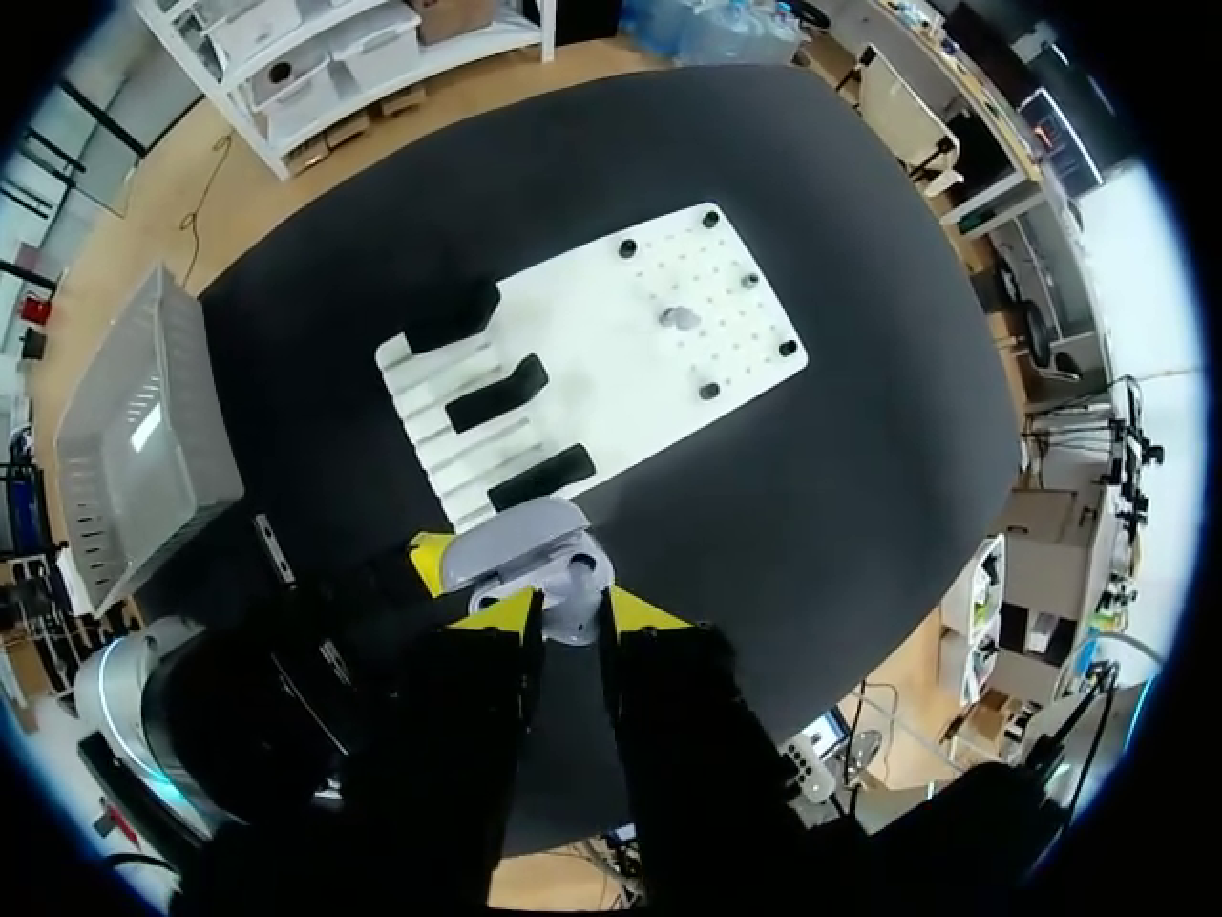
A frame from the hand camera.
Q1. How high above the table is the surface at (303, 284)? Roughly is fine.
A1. 0 cm.

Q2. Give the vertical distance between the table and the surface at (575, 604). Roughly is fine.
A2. 16 cm.

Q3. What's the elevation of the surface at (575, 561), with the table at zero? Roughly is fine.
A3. 15 cm.

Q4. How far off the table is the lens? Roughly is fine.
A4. 27 cm.

